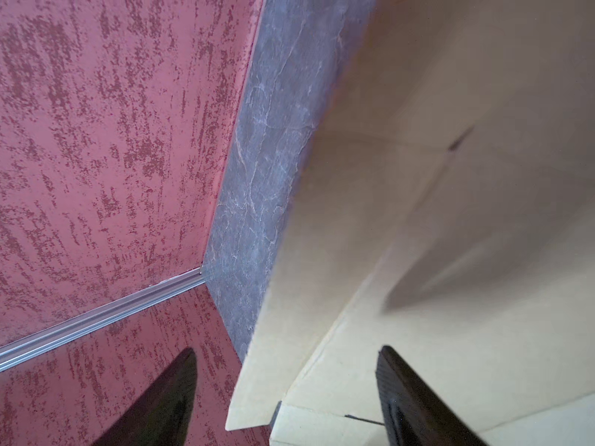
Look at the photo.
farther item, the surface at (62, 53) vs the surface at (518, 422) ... surface at (62, 53)
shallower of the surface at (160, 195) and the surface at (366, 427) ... surface at (366, 427)
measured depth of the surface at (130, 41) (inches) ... 9.0
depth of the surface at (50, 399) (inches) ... 19.0
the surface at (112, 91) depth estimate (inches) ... 9.9
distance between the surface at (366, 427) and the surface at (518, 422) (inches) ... 4.0
